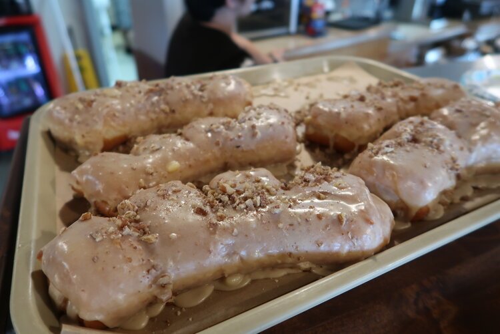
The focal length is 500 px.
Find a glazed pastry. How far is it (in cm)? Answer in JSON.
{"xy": [209, 237], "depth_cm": 23.5}
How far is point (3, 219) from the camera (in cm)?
26.3
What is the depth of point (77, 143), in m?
0.289
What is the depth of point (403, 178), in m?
0.261
